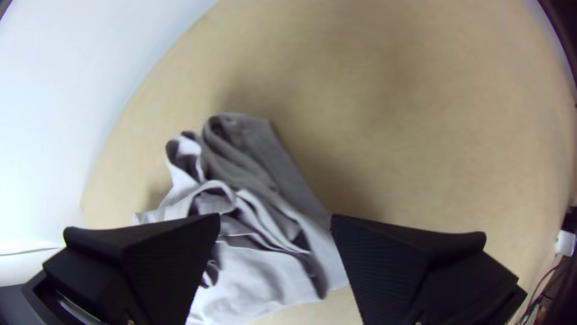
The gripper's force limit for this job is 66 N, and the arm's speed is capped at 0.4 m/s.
quick check: the spot at (x=202, y=271) or the spot at (x=374, y=136) closer to cam? the spot at (x=202, y=271)
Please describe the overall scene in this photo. The photo looks down on a light tan surface with a curved edge, on which a crumpled item lies between the two fingers of a gripper. A pale area is visible beyond the surface on the left, and some cables can be seen near the lower right edge.
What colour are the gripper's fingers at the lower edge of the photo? The gripper's fingers are black.
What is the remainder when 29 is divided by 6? The remainder is 5.
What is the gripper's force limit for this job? It is 66 N.
Compute the depth difference, the spot at (x=115, y=221) minus the spot at (x=258, y=271). Use inches. 5.6 in
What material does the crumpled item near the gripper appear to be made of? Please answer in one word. Fabric
